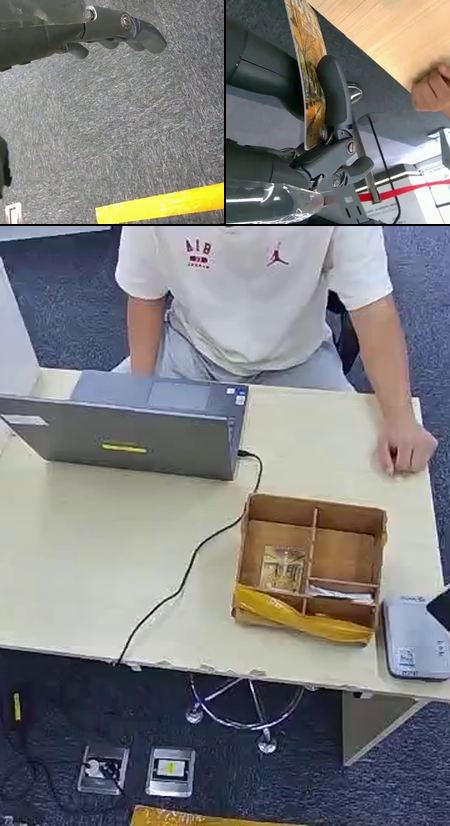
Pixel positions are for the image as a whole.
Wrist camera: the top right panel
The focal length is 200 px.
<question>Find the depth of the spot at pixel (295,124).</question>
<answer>212.6 cm</answer>
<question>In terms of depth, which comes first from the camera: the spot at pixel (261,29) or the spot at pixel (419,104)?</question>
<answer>the spot at pixel (419,104)</answer>
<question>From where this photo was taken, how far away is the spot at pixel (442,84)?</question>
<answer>38.1 cm</answer>
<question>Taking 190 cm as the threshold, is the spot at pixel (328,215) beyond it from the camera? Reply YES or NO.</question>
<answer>NO</answer>
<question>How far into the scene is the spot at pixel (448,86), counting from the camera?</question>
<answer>39.8 cm</answer>
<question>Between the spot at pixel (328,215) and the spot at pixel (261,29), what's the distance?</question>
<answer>104.4 cm</answer>
